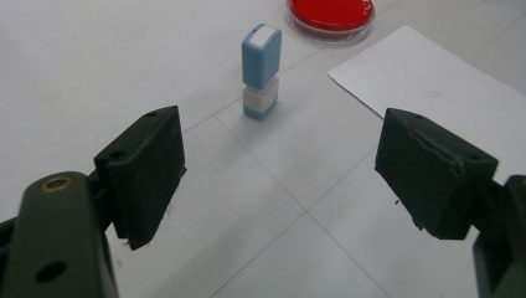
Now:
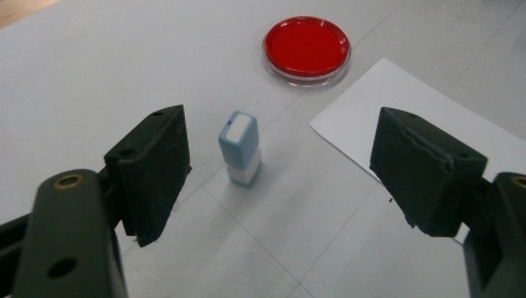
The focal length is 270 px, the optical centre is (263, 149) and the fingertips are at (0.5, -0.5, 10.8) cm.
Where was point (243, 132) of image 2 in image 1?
[268, 39]
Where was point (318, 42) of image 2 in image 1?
[342, 1]
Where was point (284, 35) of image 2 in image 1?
out of view
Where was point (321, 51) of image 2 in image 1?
[345, 8]
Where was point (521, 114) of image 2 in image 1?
out of view
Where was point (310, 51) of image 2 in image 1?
[334, 8]
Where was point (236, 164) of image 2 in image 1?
[254, 83]
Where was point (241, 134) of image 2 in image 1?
[265, 40]
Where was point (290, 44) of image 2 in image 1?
[314, 0]
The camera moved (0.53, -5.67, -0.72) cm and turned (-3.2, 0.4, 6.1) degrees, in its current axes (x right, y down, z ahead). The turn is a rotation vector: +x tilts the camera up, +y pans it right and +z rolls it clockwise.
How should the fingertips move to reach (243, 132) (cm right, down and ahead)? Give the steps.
Same point in image 1: (268, 39)
Lens distortion: small
Without the rotation = (268, 39) rotated by (3.2, -0.4, -6.1) degrees = (253, 21)
Parallax in y = 21 - 132 = -111 px
Pixels from centre = 21 - 149 = -128 px
Depth = (focal length * move down - pixels from centre * move ahead) / parallax = (270 * (-5.67) - (-128) * (-0.72)) / (-111) = (-1530.9 - 92.16) / (-111) = -1623.06 / (-111) = 14.6 cm
Right of the camera = (x - centre x) * depth / focal length = (243 - 263) * 14.6 / 270 = -1.1 cm
Down from the camera = (y - centre y) * depth / focal length = (132 - 149) * 14.6 / 270 = -0.9 cm
From the fingertips = (right, down, depth) - fingertips = (-1.1, -0.9, 14.6) - (0.5, -0.5, 10.8) = (-1.6, -0.4, 3.8) cm
If I closed now, would that point be between the fingertips? no
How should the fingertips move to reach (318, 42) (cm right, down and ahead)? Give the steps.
Same point in image 1: (342, 1)
Lens distortion: small
Without the rotation = (342, 1) rotated by (3.2, -0.4, -6.1) degrees = (325, -27)
Parallax in y = -27 - 42 = -69 px
Pixels from centre = -27 - 149 = -176 px
Depth = (focal length * move down - pixels from centre * move ahead) / parallax = (270 * (-5.67) - (-176) * (-0.72)) / (-69) = (-1530.9 - 126.72) / (-69) = -1657.62 / (-69) = 24.0 cm
Right of the camera = (x - centre x) * depth / focal length = (318 - 263) * 24.0 / 270 = 4.9 cm
Down from the camera = (y - centre y) * depth / focal length = (42 - 149) * 24.0 / 270 = -9.5 cm
From the fingertips = (right, down, depth) - fingertips = (4.9, -9.5, 24.0) - (0.5, -0.5, 10.8) = (4.4, -9.0, 13.2) cm
If I closed now, would that point be between the fingertips? no
